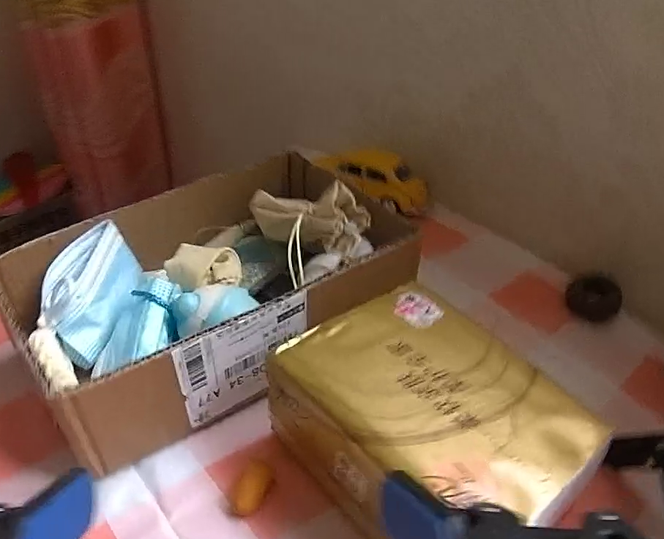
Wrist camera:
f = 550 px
The picture puts the checked table @ column 173, row 538 at a depth of two hundred nineteen millimetres.
Along the camera's viewing axis, the cardboard box @ column 143, row 399 is two hundred thirty-one millimetres out.
The distance from the camera to pixel column 111, row 436 is two hundred twenty-nine millimetres.
Pixel column 501, row 375 has a depth from the camera of two hundred twenty-eight millimetres.
